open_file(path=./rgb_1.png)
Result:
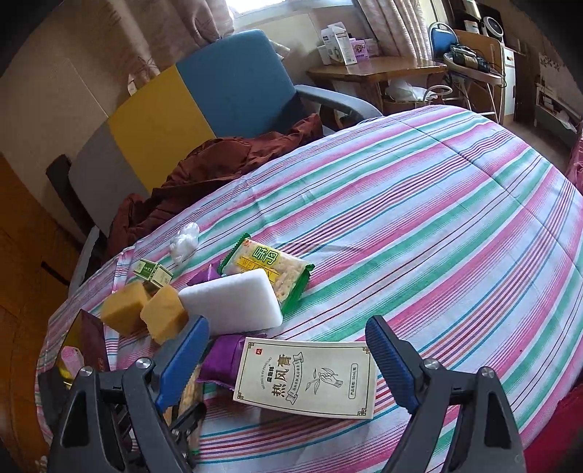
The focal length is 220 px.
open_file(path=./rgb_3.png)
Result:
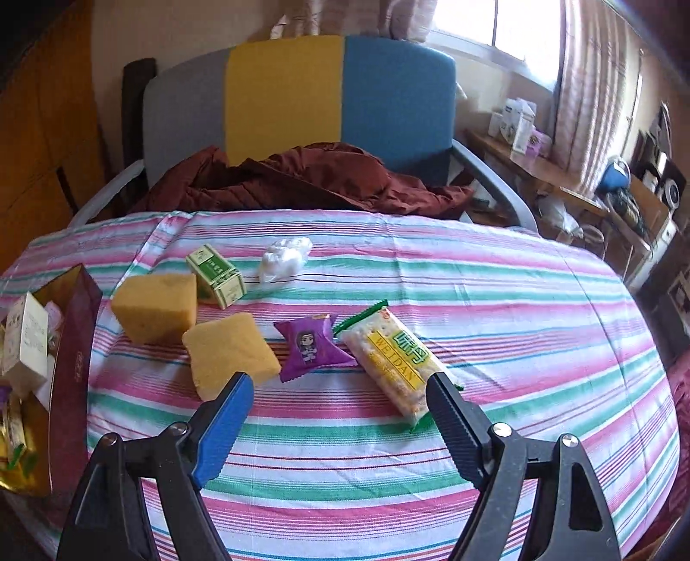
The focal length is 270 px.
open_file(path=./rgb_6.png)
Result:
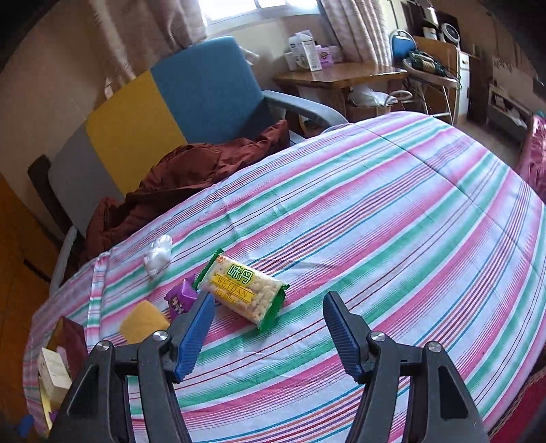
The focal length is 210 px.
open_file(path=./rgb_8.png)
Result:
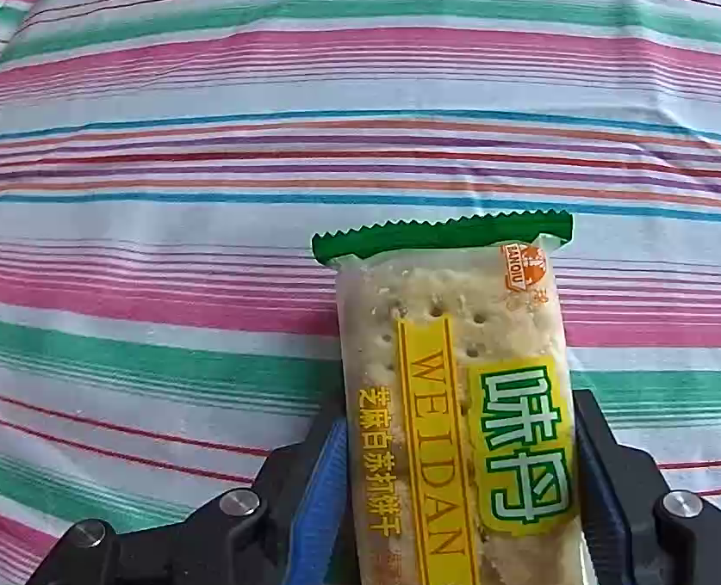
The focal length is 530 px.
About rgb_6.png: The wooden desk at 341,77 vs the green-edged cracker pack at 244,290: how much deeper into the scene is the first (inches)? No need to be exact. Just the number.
16
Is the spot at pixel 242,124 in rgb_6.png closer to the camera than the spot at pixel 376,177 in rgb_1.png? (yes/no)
no
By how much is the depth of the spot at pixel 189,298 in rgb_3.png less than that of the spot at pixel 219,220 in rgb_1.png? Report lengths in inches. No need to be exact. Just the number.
6
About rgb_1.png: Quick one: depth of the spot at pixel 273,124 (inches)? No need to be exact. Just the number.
31
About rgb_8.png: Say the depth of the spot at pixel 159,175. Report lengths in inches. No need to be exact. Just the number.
6
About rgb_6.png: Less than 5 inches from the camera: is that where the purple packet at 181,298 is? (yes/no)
no
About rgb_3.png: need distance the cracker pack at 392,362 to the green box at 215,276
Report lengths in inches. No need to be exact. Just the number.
7
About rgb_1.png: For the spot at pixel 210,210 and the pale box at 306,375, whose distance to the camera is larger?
spot at pixel 210,210
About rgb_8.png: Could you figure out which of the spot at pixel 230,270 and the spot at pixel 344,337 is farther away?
spot at pixel 230,270
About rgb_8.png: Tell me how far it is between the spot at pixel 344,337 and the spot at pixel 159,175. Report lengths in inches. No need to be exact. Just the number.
4
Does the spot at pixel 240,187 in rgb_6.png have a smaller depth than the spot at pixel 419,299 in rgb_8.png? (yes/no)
no
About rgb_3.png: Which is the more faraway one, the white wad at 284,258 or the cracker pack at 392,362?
white wad
